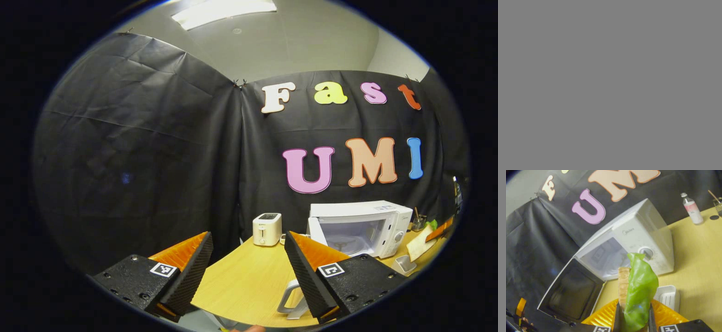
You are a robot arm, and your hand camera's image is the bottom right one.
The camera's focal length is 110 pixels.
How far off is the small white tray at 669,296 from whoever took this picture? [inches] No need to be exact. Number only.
9
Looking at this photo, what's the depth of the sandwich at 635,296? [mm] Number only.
96
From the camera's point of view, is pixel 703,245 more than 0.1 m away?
yes
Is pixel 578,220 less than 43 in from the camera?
yes
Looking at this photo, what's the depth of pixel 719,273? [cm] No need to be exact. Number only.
16
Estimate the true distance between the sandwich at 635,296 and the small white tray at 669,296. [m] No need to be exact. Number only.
0.20
